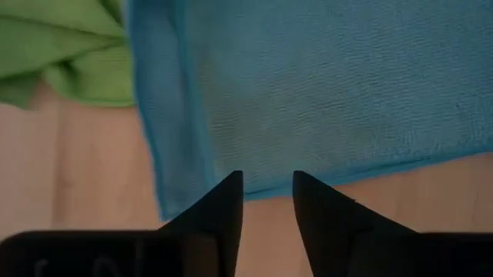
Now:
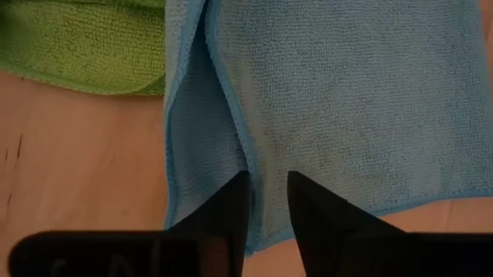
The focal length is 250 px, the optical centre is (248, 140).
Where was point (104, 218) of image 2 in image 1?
[144, 195]
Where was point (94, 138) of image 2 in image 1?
[131, 140]
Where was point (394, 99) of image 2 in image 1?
[385, 58]
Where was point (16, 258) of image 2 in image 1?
on the gripper
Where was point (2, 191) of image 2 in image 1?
[91, 179]
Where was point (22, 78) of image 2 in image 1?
[91, 108]
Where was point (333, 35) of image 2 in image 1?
[300, 12]
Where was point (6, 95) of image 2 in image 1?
[86, 120]
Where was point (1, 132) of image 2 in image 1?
[86, 143]
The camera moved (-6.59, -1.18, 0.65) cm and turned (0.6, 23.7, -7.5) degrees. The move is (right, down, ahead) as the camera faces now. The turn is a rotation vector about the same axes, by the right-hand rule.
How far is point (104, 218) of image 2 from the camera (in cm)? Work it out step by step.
Match in image 1: (144, 195)
Lens distortion: small
Corrected for the turn = (144, 195) rotated by (-0.6, -23.7, 7.5) degrees = (-24, 190)
Shift in x = -24 − 104 = -128 px
Pixels from centre = -24 − 248 = -272 px
Depth = (focal length × move right − pixels from centre × move ahead) ÷ shift = (250 × (-6.59) − (-272) × 0.65) ÷ (-128) = (-1647.5 − (-176.8)) ÷ (-128) = -1470.7 ÷ (-128) = 11.5 cm
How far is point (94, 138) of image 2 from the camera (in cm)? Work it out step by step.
Match in image 1: (131, 140)
Lens distortion: small
Corrected for the turn = (131, 140) rotated by (-0.6, -23.7, 7.5) degrees = (-35, 114)
Shift in x = -35 − 94 = -129 px
Pixels from centre = -35 − 248 = -283 px
Depth = (focal length × move right − pixels from centre × move ahead) ÷ shift = (250 × (-6.59) − (-283) × 0.65) ÷ (-129) = (-1647.5 − (-183.95)) ÷ (-129) = -1463.55 ÷ (-129) = 11.3 cm
